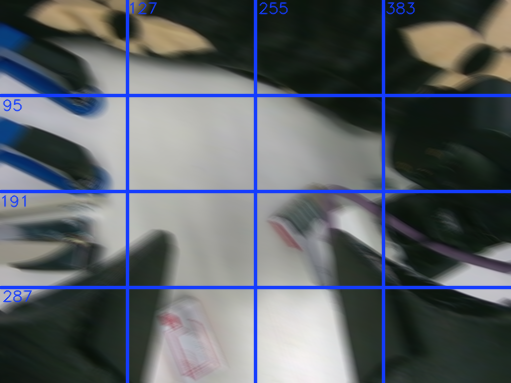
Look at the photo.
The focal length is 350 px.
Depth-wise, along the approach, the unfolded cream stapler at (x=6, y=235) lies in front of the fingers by 8.5 centimeters.
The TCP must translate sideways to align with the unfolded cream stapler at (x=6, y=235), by 21.9 centimeters to the left.
